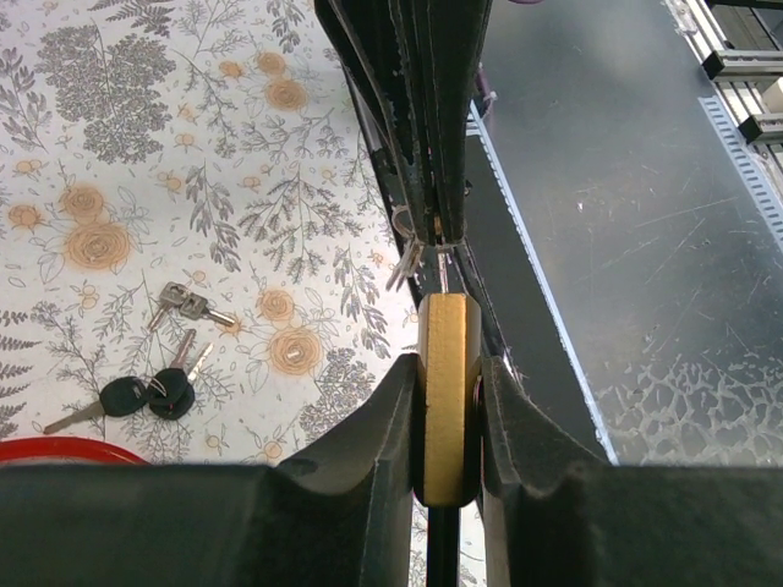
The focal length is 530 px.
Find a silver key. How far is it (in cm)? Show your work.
Pixel: (196, 308)
Endpoints: (184, 302), (232, 326)
Size in the image = √((232 − 184)² + (326 − 302)²) = 54 px
Real size ≈ 4.1 cm
Distance = focal length × real size / size in the image = 530 × 4.1 / 54 = 40.2 cm
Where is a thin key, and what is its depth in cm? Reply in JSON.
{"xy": [120, 398], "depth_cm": 36.5}
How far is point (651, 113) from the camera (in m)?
0.66
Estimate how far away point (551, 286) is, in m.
0.51
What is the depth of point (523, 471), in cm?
7.3
